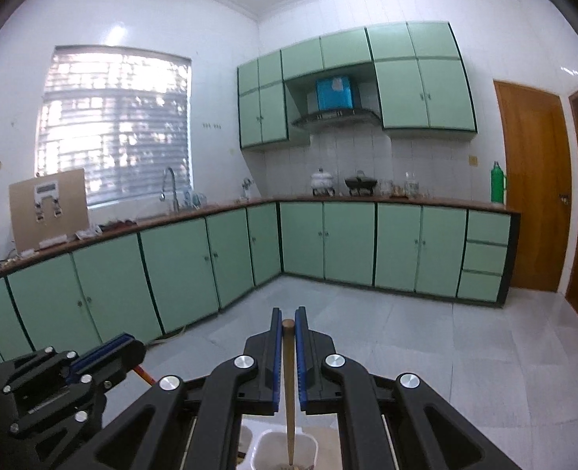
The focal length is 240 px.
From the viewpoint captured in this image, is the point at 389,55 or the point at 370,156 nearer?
the point at 389,55

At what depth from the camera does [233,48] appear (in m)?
2.241

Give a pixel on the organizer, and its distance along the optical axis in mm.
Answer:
[281,453], 208 mm

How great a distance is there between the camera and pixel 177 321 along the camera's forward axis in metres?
1.417

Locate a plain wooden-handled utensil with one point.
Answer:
[289,386]

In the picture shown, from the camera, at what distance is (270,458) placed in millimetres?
198

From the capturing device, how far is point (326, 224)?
208.3 centimetres

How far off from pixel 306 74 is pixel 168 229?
1.841 m

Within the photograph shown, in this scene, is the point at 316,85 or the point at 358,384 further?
the point at 316,85

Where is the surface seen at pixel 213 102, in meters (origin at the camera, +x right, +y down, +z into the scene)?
(-0.775, -1.402, 2.171)

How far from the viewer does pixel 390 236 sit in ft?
5.837

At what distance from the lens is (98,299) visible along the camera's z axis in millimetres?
980

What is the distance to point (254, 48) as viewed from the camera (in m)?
2.505

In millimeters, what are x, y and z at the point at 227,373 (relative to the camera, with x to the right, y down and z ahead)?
(-21, 46, 69)

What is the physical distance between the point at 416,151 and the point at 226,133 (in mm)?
1931

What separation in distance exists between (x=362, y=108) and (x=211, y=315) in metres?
2.040

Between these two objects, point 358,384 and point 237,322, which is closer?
point 358,384

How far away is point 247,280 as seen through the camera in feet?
6.516

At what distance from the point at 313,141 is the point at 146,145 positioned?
172.0cm
